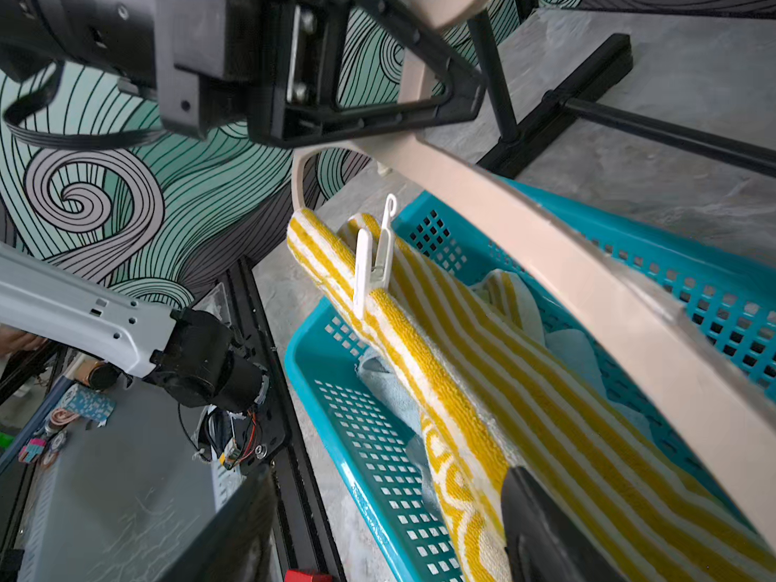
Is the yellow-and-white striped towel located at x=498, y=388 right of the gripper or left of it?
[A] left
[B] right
[B]
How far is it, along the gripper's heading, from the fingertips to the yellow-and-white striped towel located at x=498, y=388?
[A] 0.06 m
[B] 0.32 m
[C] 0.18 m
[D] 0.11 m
[D]
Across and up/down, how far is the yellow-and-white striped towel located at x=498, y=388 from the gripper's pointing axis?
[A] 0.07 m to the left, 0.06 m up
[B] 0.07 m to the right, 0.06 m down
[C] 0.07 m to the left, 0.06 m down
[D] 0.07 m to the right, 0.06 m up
[B]
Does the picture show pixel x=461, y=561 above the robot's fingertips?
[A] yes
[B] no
[B]
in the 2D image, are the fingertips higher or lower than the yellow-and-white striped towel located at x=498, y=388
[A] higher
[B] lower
[B]
